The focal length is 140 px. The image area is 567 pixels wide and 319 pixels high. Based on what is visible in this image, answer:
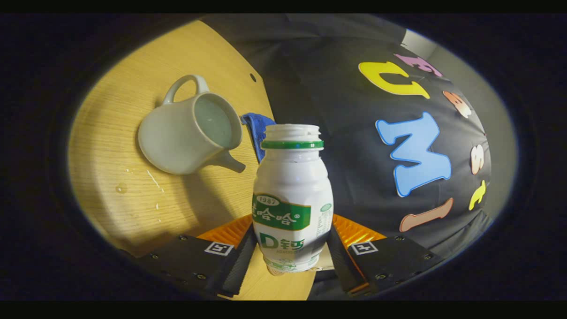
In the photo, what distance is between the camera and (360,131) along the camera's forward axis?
0.438m

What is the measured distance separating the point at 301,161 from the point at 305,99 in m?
0.497

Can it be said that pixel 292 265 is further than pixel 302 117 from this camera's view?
No

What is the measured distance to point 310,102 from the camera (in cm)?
49.4

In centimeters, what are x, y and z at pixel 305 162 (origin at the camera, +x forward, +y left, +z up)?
(8.6, -1.3, -0.2)

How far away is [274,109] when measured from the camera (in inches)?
20.87

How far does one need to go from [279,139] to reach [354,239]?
0.321 ft

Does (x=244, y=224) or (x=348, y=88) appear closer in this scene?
(x=244, y=224)

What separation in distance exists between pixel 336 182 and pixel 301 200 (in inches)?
16.13

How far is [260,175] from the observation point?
0.092m

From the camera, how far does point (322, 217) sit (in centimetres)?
8.9

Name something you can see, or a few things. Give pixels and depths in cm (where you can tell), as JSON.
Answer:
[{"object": "cloth", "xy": [255, 126]}, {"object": "teapot", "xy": [188, 133]}, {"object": "white uncapped bottle", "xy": [290, 195], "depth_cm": 8.1}]

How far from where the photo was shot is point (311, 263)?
0.100 meters

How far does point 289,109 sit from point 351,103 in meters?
0.244

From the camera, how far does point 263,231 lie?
9.1 cm

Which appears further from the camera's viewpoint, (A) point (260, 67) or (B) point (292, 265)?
(A) point (260, 67)

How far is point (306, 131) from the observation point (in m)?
0.087

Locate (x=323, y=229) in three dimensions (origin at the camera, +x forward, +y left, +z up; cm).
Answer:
(9.3, -3.1, -6.0)
